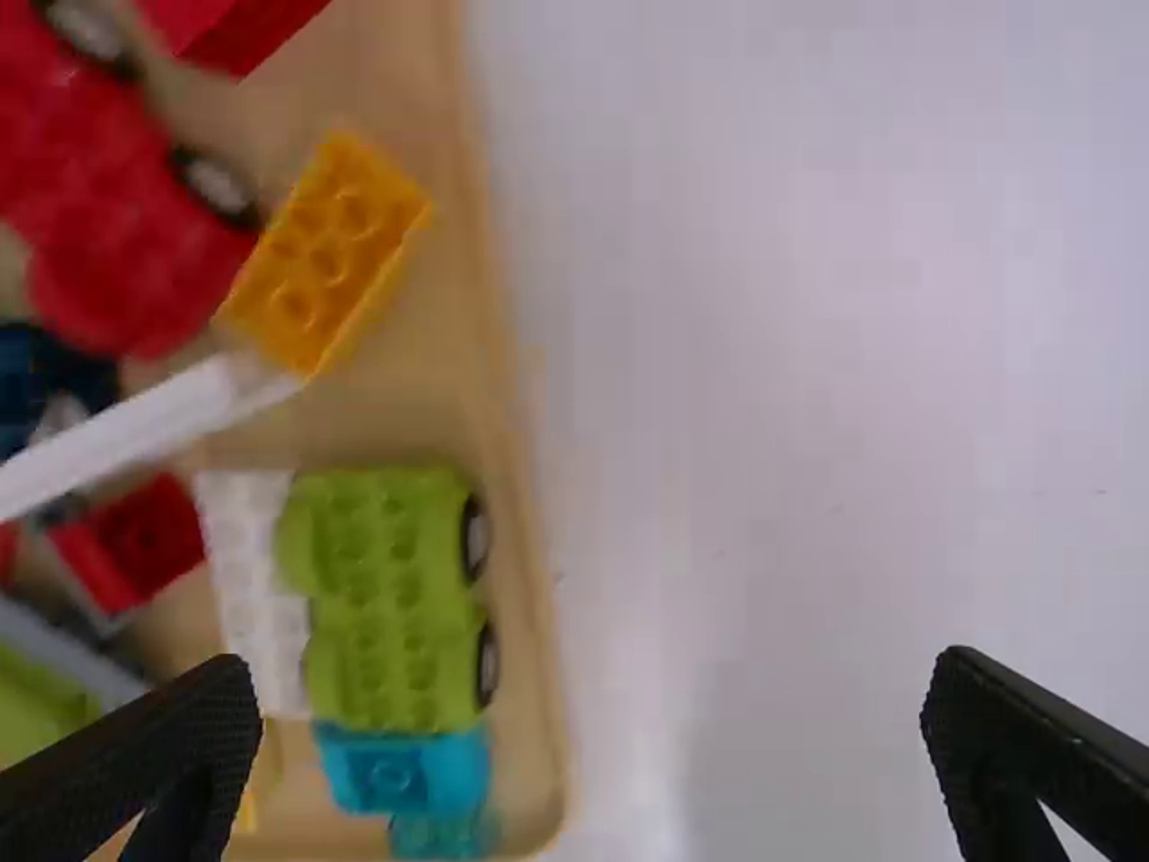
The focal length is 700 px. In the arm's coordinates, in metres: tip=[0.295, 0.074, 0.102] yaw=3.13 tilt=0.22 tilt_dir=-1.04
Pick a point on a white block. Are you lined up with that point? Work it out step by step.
White block: at (261, 582)
Going straight down, the gripper lands at: (639, 434)
Gap right in the image ~ -0.126 m
Gap up in the image ~ -0.050 m
Image right, in the arm's axes = (cos(yaw), sin(yaw)) = (cos(3.13), sin(3.13)) = (-1.000, 0.012)
Image up, in the arm's axes = (-sin(yaw), cos(yaw)) = (-0.012, -1.000)
Move = gap right * image right + gap up * image up = -0.126 * (-1.000, 0.012) + (-0.050) * (-0.012, -1.000) = (0.127, 0.048) m
Goal = tip + move = (0.295, 0.074) + (0.127, 0.048) = (0.422, 0.122) m
Distance to move = sqrt(0.127**2 + 0.048**2) = 0.136 m
Lined up (within 0.02 m)? 0.136 >= 0.02, so no
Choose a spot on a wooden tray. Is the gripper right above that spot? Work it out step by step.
Wooden tray: at (534, 683)
Going straight down, the gripper lands at: (639, 434)
Gap right in the image ~ -0.037 m
Gap up in the image ~ -0.094 m
Image right, in the arm's axes = (cos(yaw), sin(yaw)) = (cos(3.13), sin(3.13)) = (-1.000, 0.012)
Image up, in the arm's axes = (-sin(yaw), cos(yaw)) = (-0.012, -1.000)
Move = gap right * image right + gap up * image up = -0.037 * (-1.000, 0.012) + (-0.094) * (-0.012, -1.000) = (0.038, 0.094) m
Goal = tip + move = (0.295, 0.074) + (0.038, 0.094) = (0.333, 0.168) m
Distance to move = sqrt(0.038**2 + 0.094**2) = 0.101 m
Lined up (within 0.02 m)? 0.101 >= 0.02, so no
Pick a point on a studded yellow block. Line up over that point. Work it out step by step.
Studded yellow block: at (327, 252)
Going straight down, the gripper lands at: (639, 434)
Gap right in the image ~ -0.082 m
Gap up in the image ~ 0.057 m
Image right, in the arm's axes = (cos(yaw), sin(yaw)) = (cos(3.13), sin(3.13)) = (-1.000, 0.012)
Image up, in the arm's axes = (-sin(yaw), cos(yaw)) = (-0.012, -1.000)
Move = gap right * image right + gap up * image up = -0.082 * (-1.000, 0.012) + 0.057 * (-0.012, -1.000) = (0.081, -0.058) m
Goal = tip + move = (0.295, 0.074) + (0.081, -0.058) = (0.376, 0.016) m
Distance to move = sqrt(0.081**2 + (-0.058)**2) = 0.100 m
Lined up to begin with (within 0.02 m)? 0.100 >= 0.02, so no
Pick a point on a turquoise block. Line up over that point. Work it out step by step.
Turquoise block: at (410, 774)
Going straight down, the gripper lands at: (639, 434)
Gap right in the image ~ -0.077 m
Gap up in the image ~ -0.117 m
Image right, in the arm's axes = (cos(yaw), sin(yaw)) = (cos(3.13), sin(3.13)) = (-1.000, 0.012)
Image up, in the arm's axes = (-sin(yaw), cos(yaw)) = (-0.012, -1.000)
Move = gap right * image right + gap up * image up = -0.077 * (-1.000, 0.012) + (-0.117) * (-0.012, -1.000) = (0.078, 0.116) m
Goal = tip + move = (0.295, 0.074) + (0.078, 0.116) = (0.373, 0.190) m
Distance to move = sqrt(0.078**2 + 0.116**2) = 0.140 m
Lined up to begin with (within 0.02 m)? 0.140 >= 0.02, so no
